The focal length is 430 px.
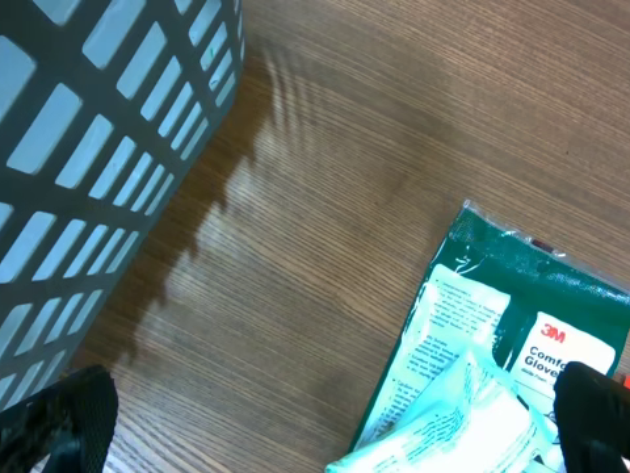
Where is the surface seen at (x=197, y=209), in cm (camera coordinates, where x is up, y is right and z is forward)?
(1.8, -7.7, 28.6)

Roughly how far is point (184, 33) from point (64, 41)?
0.202 feet

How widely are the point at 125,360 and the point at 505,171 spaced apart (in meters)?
0.281

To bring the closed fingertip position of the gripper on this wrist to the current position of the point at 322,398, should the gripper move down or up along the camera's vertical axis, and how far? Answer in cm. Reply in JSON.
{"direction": "down", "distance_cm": 6.9}

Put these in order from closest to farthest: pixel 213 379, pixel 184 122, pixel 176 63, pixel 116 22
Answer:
1. pixel 116 22
2. pixel 176 63
3. pixel 184 122
4. pixel 213 379

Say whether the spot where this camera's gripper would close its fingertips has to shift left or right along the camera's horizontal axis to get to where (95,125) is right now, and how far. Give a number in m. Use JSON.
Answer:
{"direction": "left", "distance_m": 0.076}

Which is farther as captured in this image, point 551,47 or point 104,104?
point 551,47

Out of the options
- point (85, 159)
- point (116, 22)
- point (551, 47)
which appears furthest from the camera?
point (551, 47)

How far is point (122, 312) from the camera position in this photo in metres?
0.280

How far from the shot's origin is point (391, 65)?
0.296 metres

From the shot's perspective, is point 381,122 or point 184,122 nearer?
point 184,122

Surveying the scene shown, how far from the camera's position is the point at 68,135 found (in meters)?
0.132

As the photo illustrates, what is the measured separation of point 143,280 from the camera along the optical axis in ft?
0.924

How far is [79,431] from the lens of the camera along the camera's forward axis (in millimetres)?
76

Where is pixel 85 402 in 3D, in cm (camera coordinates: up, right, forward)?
(-3.0, -4.1, 7.9)

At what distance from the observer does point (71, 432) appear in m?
0.074

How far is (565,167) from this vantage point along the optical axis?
286mm

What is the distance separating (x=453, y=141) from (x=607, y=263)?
134mm

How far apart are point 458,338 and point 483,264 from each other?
5.0 cm

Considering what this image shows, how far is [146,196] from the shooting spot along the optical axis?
0.216 metres

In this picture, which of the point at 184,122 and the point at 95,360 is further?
the point at 95,360

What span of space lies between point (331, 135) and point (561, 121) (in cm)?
16.3

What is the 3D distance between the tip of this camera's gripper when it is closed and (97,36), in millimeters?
113

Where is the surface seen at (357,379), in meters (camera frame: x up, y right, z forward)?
(-0.091, 0.028, 0.272)

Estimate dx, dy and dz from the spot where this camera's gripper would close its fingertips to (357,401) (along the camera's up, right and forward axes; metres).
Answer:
(-0.071, 0.023, 0.176)

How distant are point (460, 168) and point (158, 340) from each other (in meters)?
0.229

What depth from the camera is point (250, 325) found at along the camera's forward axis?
0.277m
